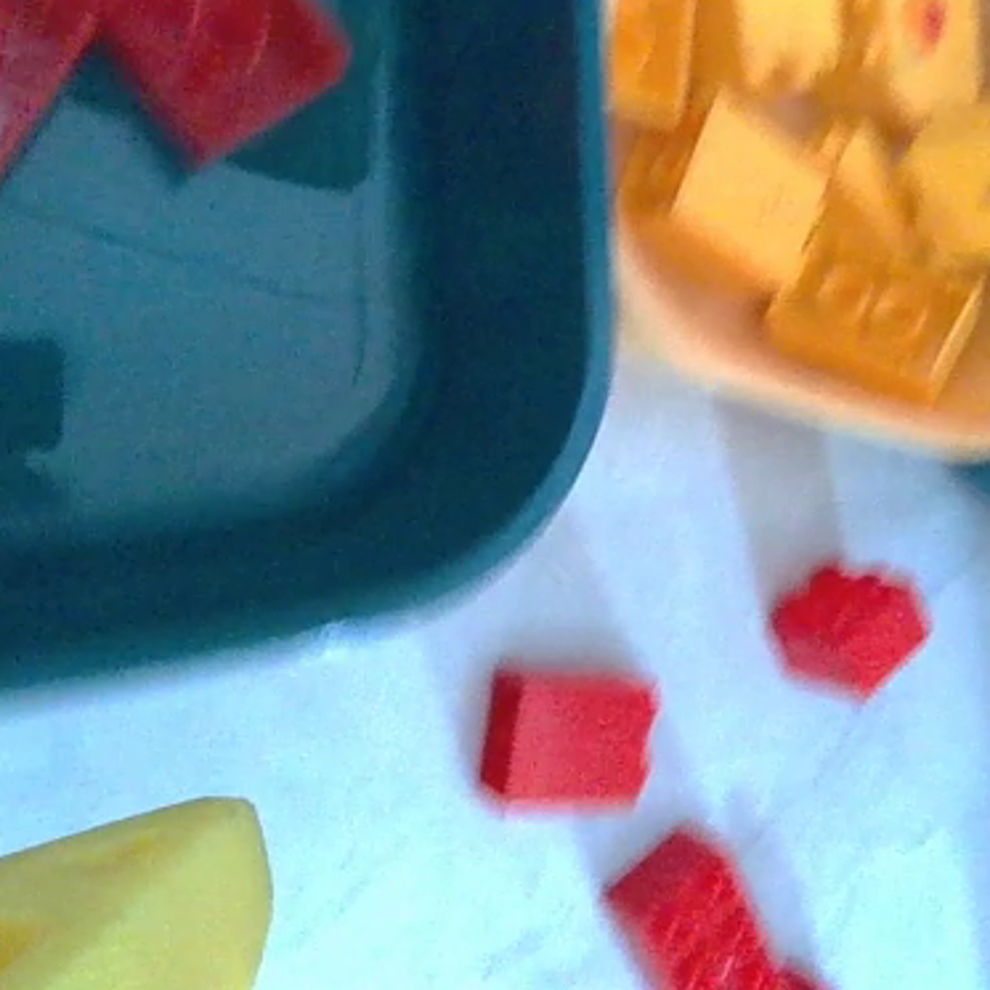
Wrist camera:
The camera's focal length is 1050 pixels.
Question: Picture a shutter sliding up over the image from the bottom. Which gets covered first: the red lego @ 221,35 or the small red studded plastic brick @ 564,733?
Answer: The small red studded plastic brick

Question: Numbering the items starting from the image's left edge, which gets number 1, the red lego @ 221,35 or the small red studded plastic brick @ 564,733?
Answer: The red lego

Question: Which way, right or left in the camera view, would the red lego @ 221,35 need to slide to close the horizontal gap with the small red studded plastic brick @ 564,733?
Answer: Right

